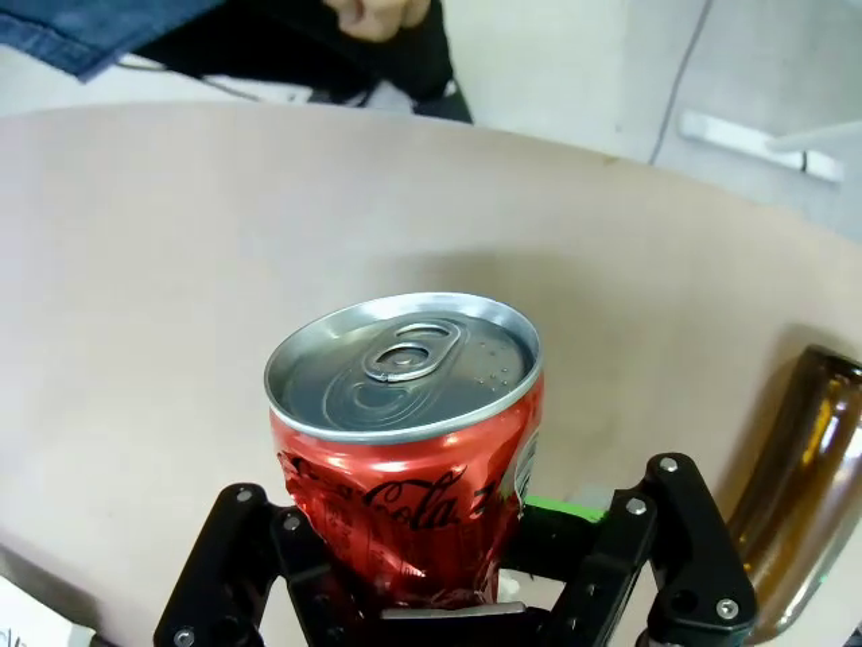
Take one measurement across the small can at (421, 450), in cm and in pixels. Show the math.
Actual size ≈ 5.4 cm
Edge pixels: (276, 450), (534, 450)
Size in pixels = 534 - 276 = 258 px
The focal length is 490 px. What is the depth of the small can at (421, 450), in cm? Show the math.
Distance = focal length × actual size / size in pixels = 490 × 5.4 / 258 = 10.3 cm
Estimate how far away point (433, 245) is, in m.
0.165
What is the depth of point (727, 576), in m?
0.075
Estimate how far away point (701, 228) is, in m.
0.153
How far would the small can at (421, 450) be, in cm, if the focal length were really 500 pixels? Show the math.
Distance = focal length × actual size / size in pixels = 500 × 5.4 / 258 = 10.5 cm
